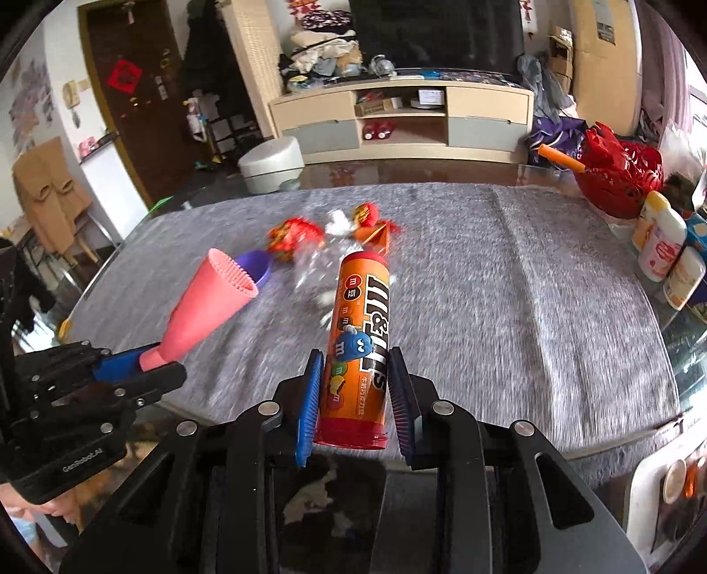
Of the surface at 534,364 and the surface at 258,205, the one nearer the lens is the surface at 534,364.
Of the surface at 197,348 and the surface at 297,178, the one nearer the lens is the surface at 197,348.
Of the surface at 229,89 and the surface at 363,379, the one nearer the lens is the surface at 363,379.
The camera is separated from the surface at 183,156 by 194.4 centimeters.
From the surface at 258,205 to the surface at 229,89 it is 182.2 centimeters.
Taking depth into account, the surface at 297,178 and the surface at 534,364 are 52.7 centimeters apart.
